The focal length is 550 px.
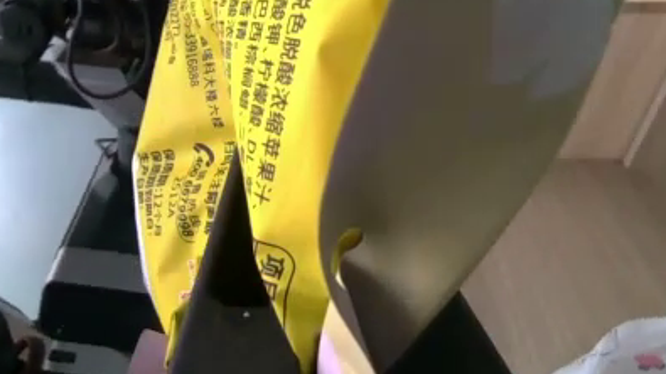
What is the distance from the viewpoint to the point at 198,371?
0.070 meters

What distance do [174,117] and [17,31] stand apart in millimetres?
513

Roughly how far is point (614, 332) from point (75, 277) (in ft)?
1.843

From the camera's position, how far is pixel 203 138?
10.7cm

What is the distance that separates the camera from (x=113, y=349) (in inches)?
20.20

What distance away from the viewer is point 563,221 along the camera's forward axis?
0.846 m

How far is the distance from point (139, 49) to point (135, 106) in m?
0.063

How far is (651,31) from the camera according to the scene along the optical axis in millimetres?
766

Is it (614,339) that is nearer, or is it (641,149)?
(614,339)

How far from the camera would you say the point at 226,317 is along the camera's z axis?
7.6cm

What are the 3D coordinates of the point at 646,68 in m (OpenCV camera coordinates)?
(0.419, -0.162, 0.803)

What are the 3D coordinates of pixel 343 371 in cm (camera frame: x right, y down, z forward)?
(0.1, 2.3, 6.9)

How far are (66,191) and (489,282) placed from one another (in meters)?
1.482

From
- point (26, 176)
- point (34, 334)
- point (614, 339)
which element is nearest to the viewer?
point (34, 334)

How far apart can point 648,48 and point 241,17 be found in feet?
2.752

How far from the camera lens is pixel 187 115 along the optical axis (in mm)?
108

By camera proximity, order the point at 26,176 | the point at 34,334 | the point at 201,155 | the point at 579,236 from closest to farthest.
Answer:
the point at 201,155
the point at 34,334
the point at 579,236
the point at 26,176

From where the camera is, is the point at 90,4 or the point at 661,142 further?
the point at 661,142

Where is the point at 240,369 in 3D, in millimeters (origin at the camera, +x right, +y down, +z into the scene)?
(-12, 24, 70)

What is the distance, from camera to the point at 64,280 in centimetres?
53.7

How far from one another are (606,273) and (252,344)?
79.0 cm

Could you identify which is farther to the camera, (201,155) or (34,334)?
(34,334)

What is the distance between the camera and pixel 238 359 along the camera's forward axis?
71 millimetres
